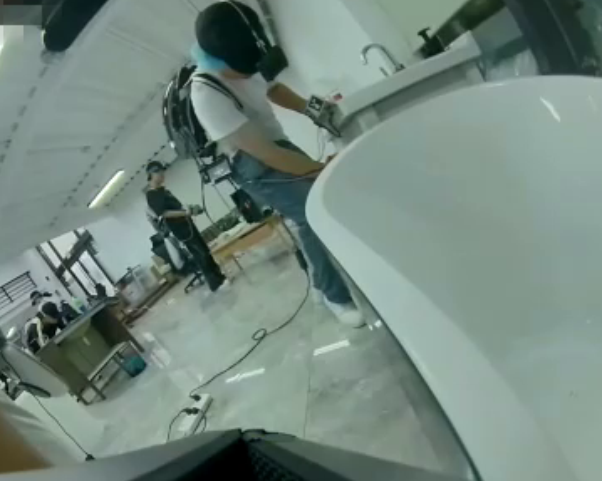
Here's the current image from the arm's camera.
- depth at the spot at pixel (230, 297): 2364 mm.
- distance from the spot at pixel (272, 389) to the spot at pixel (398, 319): 969 mm.
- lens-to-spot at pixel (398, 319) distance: 153 mm.
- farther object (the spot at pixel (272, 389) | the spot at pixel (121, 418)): The spot at pixel (121, 418).
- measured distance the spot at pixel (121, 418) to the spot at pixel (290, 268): 1800 mm.
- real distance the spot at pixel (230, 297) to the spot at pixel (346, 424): 1916 mm.
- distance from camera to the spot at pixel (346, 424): 644 mm.
